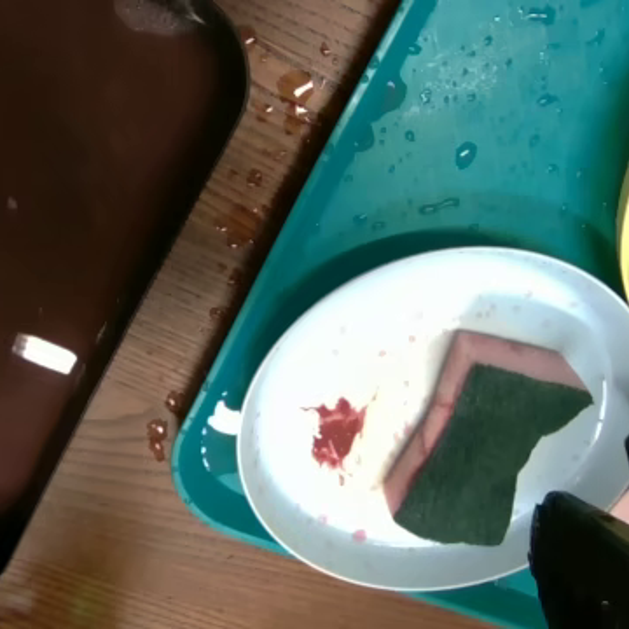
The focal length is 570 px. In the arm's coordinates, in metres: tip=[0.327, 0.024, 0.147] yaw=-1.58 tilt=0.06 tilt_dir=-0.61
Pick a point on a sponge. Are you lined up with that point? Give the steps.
Sponge: pixel (512, 393)
Going straight down, the gripper lands at: (243, 247)
Error right in the image ≈ 0.110 m
Error up in the image ≈ -0.052 m
Image right, in the arm's axes = (cos(yaw), sin(yaw)) = (cos(-1.58), sin(-1.58)) = (-0.009, -1.000)
Image up, in the arm's axes = (-sin(yaw), cos(yaw)) = (1.000, -0.009)
Move = error right × image right + error up × image up = 0.110 × (-0.009, -1.000) + (-0.052) × (1.000, -0.009) = (-0.053, -0.110) m
Target = tip + move = (0.327, 0.024) + (-0.053, -0.110) = (0.274, -0.086) m
Distance to move = √((-0.053)² + (-0.110)²) = 0.122 m
Lined up (within 0.02 m)? 0.122 ≥ 0.02, so no
